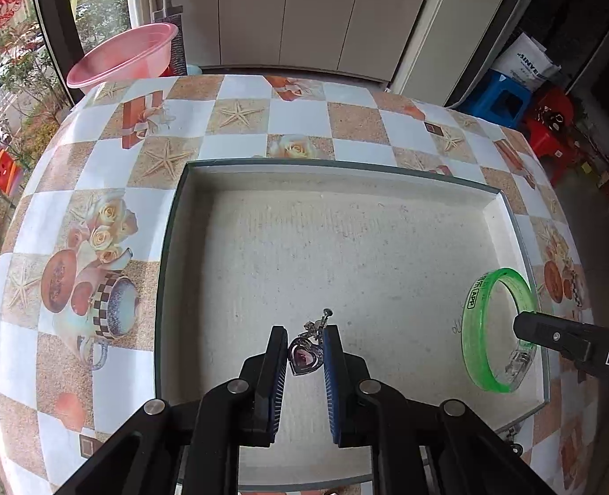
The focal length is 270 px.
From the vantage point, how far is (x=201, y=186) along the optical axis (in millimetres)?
200

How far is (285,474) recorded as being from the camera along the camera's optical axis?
131mm

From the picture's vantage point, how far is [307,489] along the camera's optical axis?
10.5 cm

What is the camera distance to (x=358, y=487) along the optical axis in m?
0.131

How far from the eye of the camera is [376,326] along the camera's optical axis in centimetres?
17.9

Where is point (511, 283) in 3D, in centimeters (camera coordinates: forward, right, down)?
(14.1, 13.6, 2.1)

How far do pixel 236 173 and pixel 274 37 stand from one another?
121.8cm

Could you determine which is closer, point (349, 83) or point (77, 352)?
point (77, 352)

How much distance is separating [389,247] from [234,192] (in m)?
0.131

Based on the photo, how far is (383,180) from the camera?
214 mm

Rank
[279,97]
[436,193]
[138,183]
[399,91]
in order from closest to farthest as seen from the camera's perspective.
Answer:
1. [138,183]
2. [436,193]
3. [279,97]
4. [399,91]

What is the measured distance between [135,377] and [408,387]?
0.190 metres

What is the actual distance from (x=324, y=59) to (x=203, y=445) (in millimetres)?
1447

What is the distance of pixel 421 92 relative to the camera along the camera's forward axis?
1.114 m

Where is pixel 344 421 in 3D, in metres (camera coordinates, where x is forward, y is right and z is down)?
(0.063, 0.011, 0.047)

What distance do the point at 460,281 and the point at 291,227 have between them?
0.484 feet

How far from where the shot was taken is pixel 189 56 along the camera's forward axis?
40.17 inches

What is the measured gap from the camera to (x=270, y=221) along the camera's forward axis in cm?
20.5

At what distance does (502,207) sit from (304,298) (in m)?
0.215

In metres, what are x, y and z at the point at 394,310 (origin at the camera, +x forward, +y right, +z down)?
(0.186, 0.065, 0.045)

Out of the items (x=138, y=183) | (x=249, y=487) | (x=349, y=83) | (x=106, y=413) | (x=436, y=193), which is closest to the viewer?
(x=249, y=487)

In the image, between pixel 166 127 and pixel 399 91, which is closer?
pixel 166 127

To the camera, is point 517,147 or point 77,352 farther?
point 517,147
